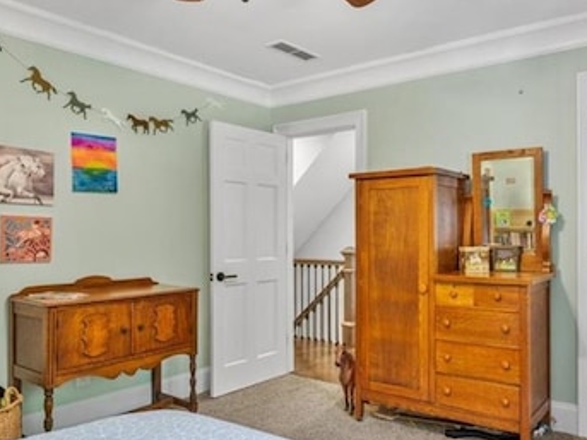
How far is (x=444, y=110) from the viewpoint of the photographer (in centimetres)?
370

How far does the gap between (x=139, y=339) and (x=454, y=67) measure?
2.81 meters

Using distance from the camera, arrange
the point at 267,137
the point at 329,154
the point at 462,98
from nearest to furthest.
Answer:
the point at 462,98
the point at 267,137
the point at 329,154

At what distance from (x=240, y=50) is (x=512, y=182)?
214cm

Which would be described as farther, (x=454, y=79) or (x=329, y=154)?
(x=329, y=154)

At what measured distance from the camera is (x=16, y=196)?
11.0 ft

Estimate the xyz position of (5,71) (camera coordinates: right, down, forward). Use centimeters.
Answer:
(-166, -88, 334)

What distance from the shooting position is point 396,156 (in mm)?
3970

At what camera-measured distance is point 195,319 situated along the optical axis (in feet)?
12.1

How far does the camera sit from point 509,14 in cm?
303

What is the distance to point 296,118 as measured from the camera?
15.2ft

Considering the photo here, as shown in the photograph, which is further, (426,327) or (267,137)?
(267,137)

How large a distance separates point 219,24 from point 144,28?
51cm

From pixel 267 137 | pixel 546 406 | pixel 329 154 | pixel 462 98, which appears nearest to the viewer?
pixel 546 406

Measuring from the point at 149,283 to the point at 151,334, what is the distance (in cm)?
54

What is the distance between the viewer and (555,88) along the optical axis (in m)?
3.17

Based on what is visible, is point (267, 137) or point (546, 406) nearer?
point (546, 406)

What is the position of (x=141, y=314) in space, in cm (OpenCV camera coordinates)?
(-92, 59, 340)

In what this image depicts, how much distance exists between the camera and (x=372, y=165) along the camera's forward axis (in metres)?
4.10

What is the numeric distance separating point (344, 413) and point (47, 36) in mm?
3117

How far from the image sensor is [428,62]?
375cm

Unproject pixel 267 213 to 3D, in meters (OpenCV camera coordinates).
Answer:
(-0.20, -0.06, 4.55)

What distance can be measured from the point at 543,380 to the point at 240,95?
3258 millimetres
